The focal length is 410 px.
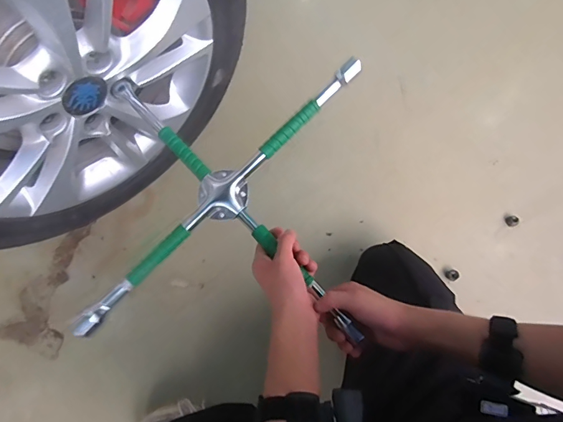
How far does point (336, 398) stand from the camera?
41.1cm

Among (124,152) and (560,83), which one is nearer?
(124,152)

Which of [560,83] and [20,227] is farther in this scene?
[560,83]

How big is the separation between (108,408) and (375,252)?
1.897 feet

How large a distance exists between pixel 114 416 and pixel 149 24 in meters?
0.679

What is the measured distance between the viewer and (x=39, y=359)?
808 mm

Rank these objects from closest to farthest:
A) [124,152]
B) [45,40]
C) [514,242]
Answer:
[45,40], [124,152], [514,242]

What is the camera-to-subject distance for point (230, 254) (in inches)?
34.87

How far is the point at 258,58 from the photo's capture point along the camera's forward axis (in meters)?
1.017

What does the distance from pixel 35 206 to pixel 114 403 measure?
39.8 centimetres

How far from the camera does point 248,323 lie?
874 mm

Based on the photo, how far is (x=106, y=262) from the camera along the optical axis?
88.4 centimetres

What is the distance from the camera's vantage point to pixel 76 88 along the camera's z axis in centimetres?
54.6

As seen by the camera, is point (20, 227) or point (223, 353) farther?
point (223, 353)

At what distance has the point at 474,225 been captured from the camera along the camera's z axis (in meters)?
0.869

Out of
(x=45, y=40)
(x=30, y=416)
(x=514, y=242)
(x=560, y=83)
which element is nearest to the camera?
(x=45, y=40)

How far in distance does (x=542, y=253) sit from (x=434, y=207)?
23.2 centimetres

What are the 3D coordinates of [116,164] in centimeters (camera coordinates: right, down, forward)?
(-29.4, -8.4, 73.3)

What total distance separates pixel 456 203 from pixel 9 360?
96.7 centimetres

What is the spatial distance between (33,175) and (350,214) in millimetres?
596

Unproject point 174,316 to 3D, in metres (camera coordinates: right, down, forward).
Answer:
(-0.218, 0.216, 0.839)

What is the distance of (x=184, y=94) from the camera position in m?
0.712

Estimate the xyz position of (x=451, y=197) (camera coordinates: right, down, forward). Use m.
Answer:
(0.367, -0.029, 0.885)
